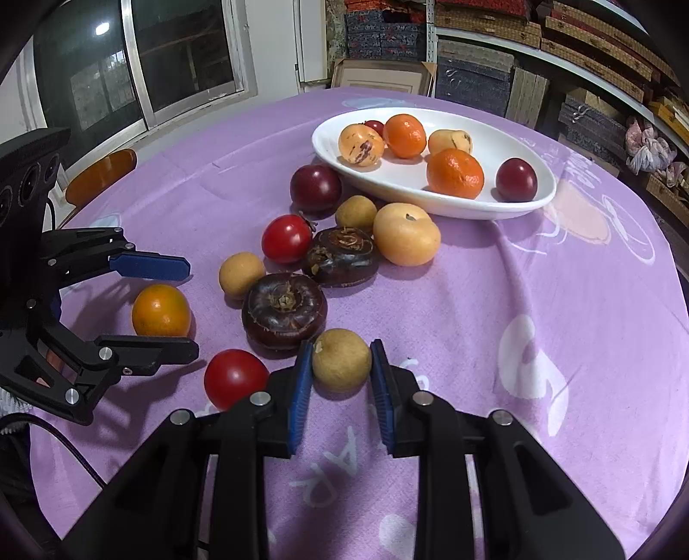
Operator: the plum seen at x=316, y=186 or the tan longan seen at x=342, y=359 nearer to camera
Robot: The tan longan
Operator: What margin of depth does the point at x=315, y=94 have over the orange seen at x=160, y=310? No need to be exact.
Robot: Approximately 47 cm
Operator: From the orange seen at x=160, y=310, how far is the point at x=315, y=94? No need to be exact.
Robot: Approximately 72 cm
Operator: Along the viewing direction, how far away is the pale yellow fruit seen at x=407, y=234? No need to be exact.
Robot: Approximately 15 cm
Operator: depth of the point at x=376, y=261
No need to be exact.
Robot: Approximately 15 cm
